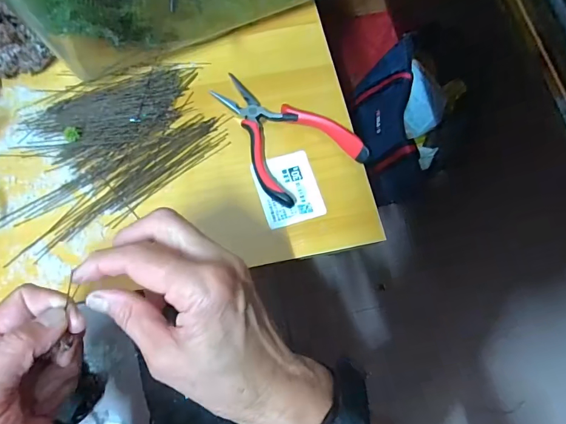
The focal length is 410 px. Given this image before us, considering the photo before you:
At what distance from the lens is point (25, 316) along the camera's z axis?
21.7 cm

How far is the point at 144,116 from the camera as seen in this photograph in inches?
13.50

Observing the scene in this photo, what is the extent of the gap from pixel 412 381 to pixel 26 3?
0.817 metres

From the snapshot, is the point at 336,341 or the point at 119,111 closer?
the point at 119,111

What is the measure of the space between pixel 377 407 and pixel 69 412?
552 millimetres

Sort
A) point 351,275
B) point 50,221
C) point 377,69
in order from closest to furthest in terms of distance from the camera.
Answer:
point 50,221
point 377,69
point 351,275

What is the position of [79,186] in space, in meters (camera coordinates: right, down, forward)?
(-0.168, -0.021, 0.324)

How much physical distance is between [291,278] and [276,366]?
0.616 m

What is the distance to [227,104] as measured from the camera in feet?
1.162

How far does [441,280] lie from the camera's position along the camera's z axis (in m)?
0.806

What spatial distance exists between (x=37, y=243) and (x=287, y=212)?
7.92 inches

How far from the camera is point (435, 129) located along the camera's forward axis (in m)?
0.803

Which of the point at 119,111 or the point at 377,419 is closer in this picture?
the point at 119,111

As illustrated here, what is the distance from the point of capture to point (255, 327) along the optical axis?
0.211m

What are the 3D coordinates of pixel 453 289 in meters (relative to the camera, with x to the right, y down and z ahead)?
(0.320, 0.147, 0.798)

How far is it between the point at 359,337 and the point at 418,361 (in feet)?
0.388

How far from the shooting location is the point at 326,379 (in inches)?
9.14

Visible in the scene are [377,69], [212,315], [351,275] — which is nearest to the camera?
[212,315]

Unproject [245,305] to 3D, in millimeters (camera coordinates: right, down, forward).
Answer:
(-19, 48, 207)

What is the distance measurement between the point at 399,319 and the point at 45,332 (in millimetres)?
730

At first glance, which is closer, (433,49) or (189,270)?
(189,270)

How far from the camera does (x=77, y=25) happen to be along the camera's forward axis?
0.958ft

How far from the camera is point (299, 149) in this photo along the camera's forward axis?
1.152ft
